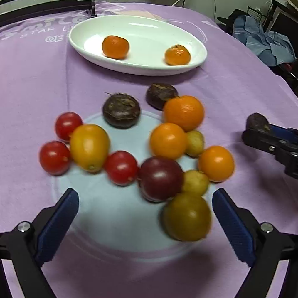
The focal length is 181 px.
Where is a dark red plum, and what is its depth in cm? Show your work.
Position in the image: (160, 178)
Edges: (138, 174), (182, 184)
Apparent span = √((182 - 138)² + (184 - 174)²) = 45 px
True span ≈ 3.5 cm
Distance from the camera = focal length · true span / apparent span = 181 · 3.5 / 45 = 14.1 cm
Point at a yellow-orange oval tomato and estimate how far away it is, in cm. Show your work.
Position in the image: (89, 147)
Edges: (80, 167), (97, 125)
Apparent span = √((97 - 80)² + (167 - 125)²) = 45 px
True span ≈ 3.8 cm
Distance from the camera = focal length · true span / apparent span = 181 · 3.8 / 45 = 15.3 cm
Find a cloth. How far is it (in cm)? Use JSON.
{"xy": [115, 229], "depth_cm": 13.1}
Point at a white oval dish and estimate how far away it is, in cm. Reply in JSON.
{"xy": [91, 42], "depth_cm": 29.0}
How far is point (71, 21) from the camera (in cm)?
35.6
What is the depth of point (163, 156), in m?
0.158
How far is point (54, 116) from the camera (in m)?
0.186
